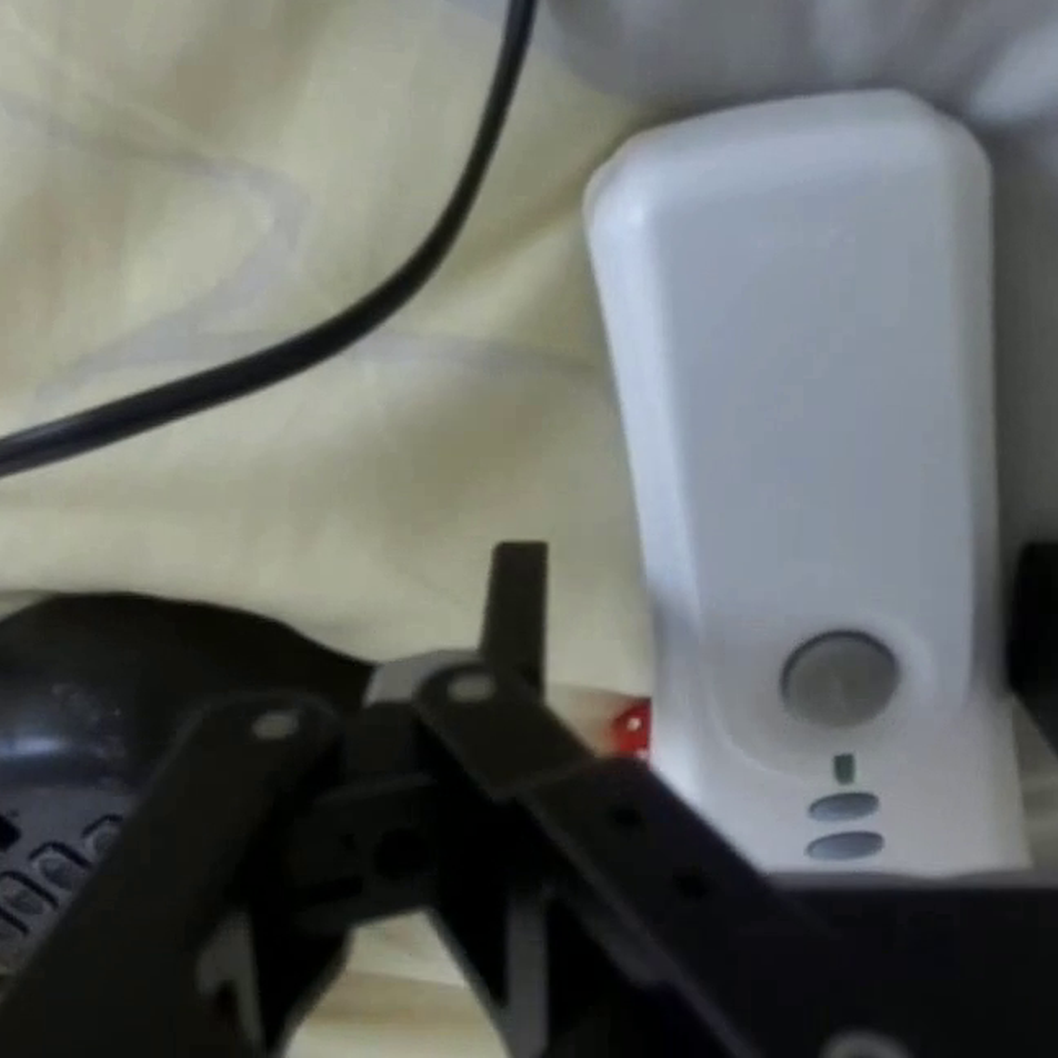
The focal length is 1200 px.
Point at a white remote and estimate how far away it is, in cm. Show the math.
Location: (818, 422)
Endpoints: (636, 503), (997, 481)
Apparent size = √((997 - 636)² + (503 - 481)²) = 362 px
Physical size ≈ 4.4 cm
Distance = focal length · physical size / apparent size = 1200 · 4.4 / 362 = 14.6 cm
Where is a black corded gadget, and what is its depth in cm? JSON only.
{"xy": [61, 724], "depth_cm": 19.2}
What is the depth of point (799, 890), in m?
0.096
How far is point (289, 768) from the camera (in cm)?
10.7
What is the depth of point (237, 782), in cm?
10.5
